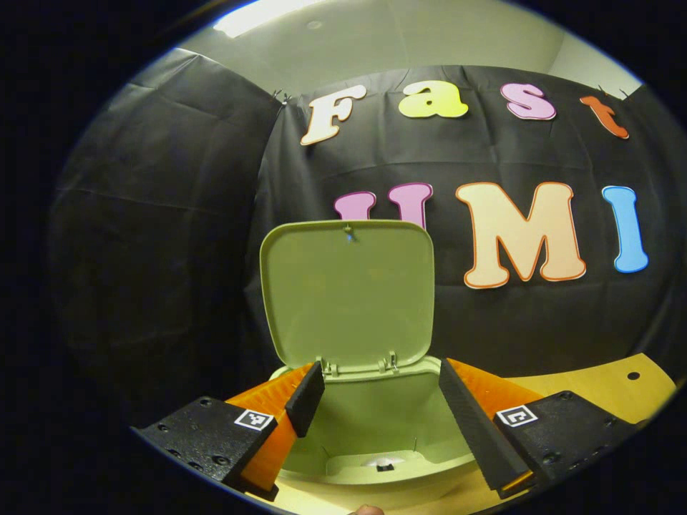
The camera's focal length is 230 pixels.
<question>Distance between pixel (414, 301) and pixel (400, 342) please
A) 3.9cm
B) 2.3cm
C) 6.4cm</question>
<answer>C</answer>
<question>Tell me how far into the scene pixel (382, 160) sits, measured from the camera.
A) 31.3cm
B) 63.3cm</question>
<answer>B</answer>
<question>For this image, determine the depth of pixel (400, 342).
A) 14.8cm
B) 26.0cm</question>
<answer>B</answer>
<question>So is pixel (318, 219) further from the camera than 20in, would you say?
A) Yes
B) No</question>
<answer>A</answer>
